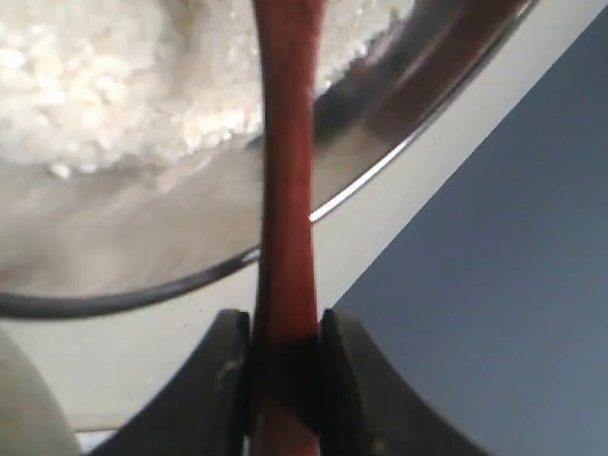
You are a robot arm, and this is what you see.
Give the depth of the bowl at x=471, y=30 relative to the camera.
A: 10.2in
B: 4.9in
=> B
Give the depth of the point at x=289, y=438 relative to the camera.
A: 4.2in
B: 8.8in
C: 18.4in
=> A
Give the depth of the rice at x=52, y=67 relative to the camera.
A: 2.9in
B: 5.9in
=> A
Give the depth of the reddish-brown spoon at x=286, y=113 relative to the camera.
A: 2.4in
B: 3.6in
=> B
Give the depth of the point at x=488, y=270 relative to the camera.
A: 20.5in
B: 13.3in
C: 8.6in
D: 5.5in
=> A
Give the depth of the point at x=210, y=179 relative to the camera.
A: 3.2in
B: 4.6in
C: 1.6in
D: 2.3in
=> B
